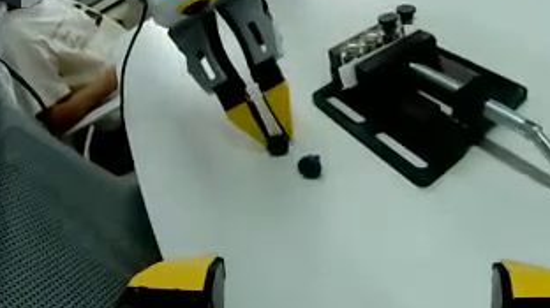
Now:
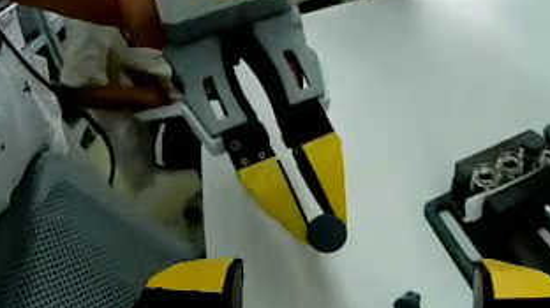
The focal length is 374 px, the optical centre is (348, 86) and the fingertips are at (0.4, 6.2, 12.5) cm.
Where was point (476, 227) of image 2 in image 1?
[356, 93]
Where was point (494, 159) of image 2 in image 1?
[358, 38]
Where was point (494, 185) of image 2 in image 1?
[360, 54]
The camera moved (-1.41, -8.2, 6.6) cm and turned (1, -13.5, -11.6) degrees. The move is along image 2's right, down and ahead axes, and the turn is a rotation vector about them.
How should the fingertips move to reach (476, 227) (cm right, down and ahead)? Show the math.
Same point in image 1: (356, 93)
Lens distortion: too large to triangulate
Estimated depth ≈ 25.5 cm
Right of the camera ≈ 9.6 cm
Down from the camera ≈ 10.6 cm
Offset = (right, down, depth) - fingertips = (9.6, 10.6, 25.5) - (0.4, 6.2, 12.5) = (9.2, 4.4, 13.0) cm
Would the fingertips close on that exact spot? no
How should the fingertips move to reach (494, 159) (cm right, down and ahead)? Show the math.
Same point in image 1: (358, 38)
Lens distortion: large, but it has little effect on this depth
Corrected for the turn = (358, 38) rotated by (-1, 13.5, 11.6) degrees = (457, 55)
Parallax in y = 55 - 159 = -104 px
Pixels from centre = 55 - 86 = -31 px
Depth = (focal length × move down - pixels from centre × move ahead) / parallax = (374 × (-8.2) - (-31) × 6.6) / (-104) = (-3066.8 - (-204.6)) / (-104) = -2862.2 / (-104) = 27.5 cm
Right of the camera ≈ 11.4 cm
Down from the camera ≈ 5.7 cm
Offset = (right, down, depth) - fingertips = (11.4, 5.7, 27.5) - (0.4, 6.2, 12.5) = (11.0, -0.5, 15.0) cm
Would the fingertips close on that exact spot? no
